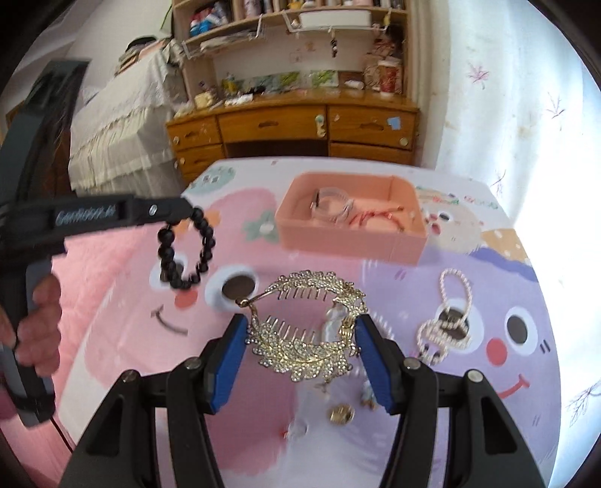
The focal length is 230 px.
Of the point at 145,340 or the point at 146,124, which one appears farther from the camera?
the point at 146,124

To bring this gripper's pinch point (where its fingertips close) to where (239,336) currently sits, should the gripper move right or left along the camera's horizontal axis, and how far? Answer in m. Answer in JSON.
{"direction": "left", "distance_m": 0.030}

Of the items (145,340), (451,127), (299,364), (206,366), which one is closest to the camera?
(206,366)

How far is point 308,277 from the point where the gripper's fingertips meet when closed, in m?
0.029

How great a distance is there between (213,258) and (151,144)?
116.1cm

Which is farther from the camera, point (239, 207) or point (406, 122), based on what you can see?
point (406, 122)

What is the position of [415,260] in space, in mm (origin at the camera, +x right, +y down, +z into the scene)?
(134, 2, 249)

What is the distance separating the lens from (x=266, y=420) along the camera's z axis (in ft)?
0.529

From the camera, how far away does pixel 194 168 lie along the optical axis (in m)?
1.083

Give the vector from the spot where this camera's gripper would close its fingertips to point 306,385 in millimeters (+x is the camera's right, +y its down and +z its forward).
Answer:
(3, 76, 52)

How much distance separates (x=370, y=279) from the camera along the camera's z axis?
252 millimetres

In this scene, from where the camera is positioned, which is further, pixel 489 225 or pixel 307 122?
pixel 307 122

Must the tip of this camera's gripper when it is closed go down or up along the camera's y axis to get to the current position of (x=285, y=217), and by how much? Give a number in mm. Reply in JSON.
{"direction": "up", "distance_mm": 89}

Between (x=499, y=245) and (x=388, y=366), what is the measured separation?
0.341 meters

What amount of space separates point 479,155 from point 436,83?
0.275 meters

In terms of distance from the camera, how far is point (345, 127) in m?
0.766

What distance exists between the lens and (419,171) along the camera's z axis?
41.4cm

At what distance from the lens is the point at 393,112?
66.4 cm

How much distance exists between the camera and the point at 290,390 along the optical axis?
0.180 meters

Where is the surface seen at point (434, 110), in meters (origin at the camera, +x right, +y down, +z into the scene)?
(0.391, -0.436, 0.487)

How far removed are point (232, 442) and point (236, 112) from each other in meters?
1.052

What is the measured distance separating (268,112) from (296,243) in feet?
2.556

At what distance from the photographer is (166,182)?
1.138 meters

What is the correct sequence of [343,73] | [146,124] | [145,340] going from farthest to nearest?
[343,73] > [146,124] > [145,340]

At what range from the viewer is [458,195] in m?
0.351

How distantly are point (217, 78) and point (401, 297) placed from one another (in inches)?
65.17

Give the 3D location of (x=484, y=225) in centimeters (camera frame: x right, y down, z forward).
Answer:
(30.6, -5.5, 29.3)
